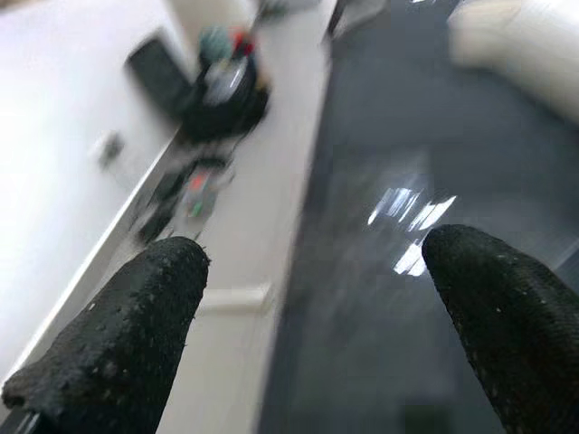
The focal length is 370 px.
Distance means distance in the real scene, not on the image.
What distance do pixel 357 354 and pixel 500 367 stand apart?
0.09m

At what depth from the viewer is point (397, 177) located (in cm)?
23.0

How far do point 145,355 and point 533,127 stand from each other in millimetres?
255

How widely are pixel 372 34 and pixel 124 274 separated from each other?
1.410 feet

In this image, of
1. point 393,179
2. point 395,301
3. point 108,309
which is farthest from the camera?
point 393,179

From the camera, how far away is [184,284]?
8.6cm

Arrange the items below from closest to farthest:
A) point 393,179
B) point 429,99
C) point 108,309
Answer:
point 108,309 < point 393,179 < point 429,99

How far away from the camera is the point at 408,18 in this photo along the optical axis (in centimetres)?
42.2

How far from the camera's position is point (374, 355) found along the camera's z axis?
149mm

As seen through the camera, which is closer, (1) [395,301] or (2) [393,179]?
(1) [395,301]

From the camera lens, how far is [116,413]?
0.06 metres

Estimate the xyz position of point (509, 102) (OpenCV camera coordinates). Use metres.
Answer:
(0.152, -0.079, 0.256)

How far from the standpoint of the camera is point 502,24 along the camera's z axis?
0.912 feet

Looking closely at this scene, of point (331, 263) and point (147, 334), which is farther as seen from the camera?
point (331, 263)

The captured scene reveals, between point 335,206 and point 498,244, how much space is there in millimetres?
148

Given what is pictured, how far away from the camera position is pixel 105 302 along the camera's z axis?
0.214ft

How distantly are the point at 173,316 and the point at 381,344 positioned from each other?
0.332 feet

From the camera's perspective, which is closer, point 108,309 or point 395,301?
point 108,309

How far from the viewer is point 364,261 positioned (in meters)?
0.19

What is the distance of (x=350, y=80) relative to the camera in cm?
35.3

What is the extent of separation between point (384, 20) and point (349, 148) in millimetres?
263

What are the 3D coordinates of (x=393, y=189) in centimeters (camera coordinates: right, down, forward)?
(6.2, -1.6, 22.3)

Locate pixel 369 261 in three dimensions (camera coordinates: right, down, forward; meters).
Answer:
(0.039, 0.023, 0.188)
